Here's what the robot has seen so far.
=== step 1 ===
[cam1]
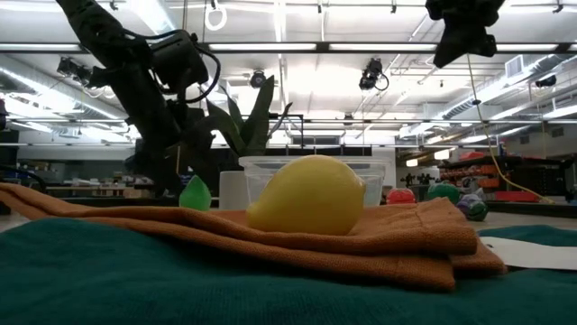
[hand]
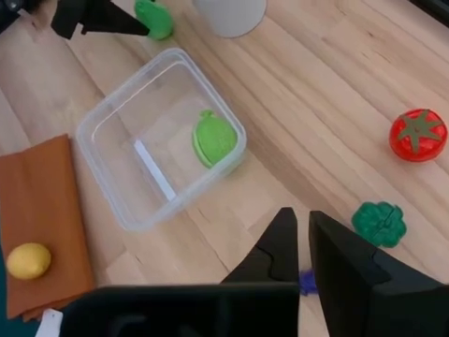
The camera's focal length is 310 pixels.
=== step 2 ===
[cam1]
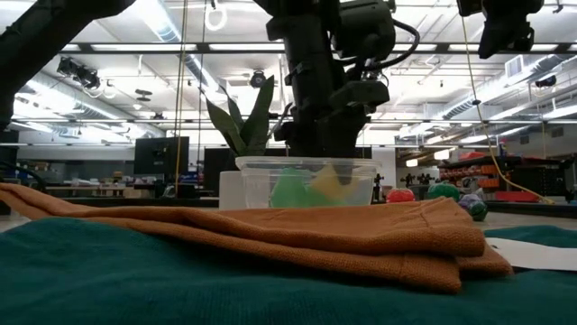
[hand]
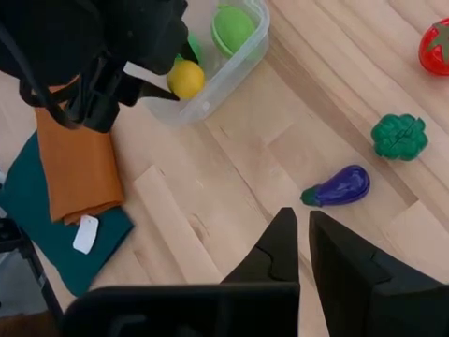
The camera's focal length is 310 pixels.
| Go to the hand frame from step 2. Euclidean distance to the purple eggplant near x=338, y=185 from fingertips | 209 mm |
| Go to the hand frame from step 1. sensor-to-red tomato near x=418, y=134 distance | 298 mm |
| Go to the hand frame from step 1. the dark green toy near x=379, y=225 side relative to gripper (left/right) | Right |
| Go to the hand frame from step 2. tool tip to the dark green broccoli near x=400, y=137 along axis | 174 mm |
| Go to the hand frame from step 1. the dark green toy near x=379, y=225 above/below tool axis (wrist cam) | 89 mm down |
